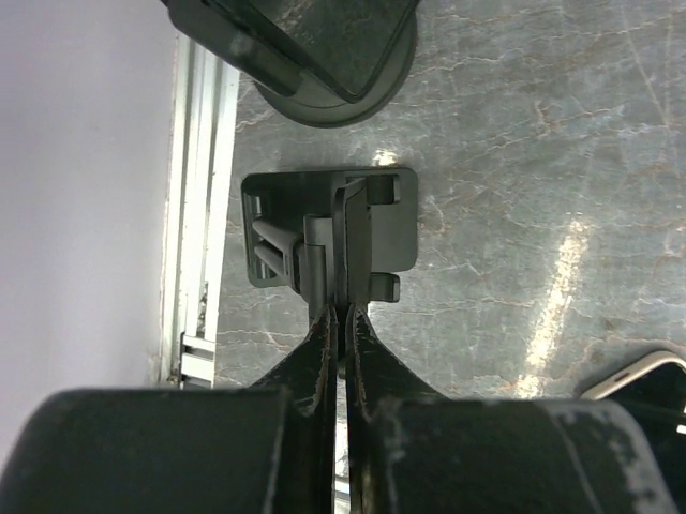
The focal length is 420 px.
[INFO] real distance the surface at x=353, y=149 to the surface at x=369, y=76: 12.7 centimetres
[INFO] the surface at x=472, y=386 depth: 31.5 centimetres
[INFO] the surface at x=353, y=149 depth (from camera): 28.7 centimetres
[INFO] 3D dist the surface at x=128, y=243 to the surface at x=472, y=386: 28.8 centimetres
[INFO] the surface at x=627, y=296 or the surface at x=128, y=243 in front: The surface at x=627, y=296
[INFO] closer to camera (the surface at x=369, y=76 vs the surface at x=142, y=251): The surface at x=369, y=76
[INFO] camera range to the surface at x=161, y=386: 40.3 centimetres
